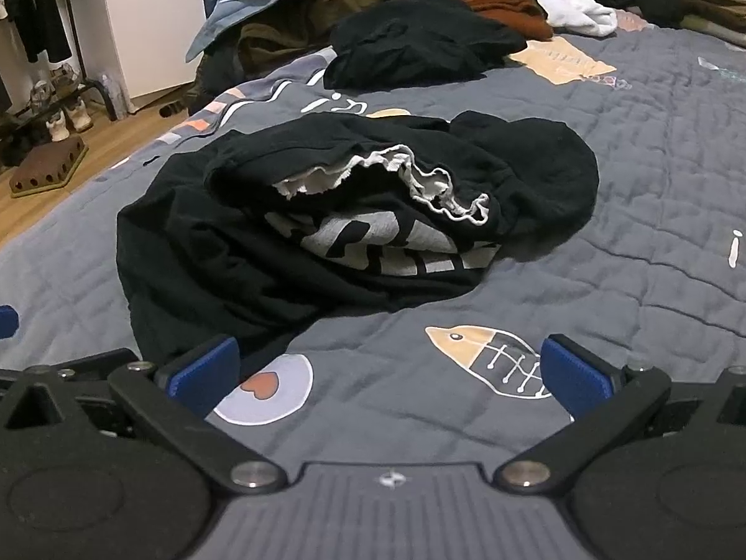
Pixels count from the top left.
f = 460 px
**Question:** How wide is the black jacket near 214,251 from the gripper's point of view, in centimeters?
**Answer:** 15.9 cm

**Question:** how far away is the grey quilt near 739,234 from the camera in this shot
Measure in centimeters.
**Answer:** 40.5 cm

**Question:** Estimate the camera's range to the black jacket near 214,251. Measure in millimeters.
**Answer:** 311 mm

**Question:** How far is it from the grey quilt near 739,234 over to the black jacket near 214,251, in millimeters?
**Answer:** 520 mm

